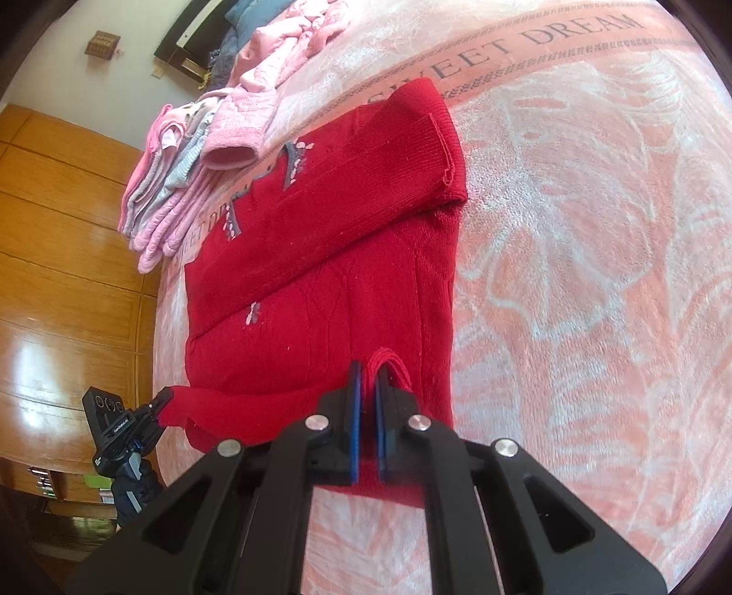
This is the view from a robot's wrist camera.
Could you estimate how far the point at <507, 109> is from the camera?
It's 0.171 metres away.
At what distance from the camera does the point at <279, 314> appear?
0.266 metres.
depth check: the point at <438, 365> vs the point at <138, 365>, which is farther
Farther: the point at <138, 365>
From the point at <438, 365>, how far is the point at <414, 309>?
Approximately 0.041 metres.
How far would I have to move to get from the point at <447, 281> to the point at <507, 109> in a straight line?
roughly 0.159 metres
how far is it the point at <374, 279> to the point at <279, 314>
I'd say 0.113 metres.
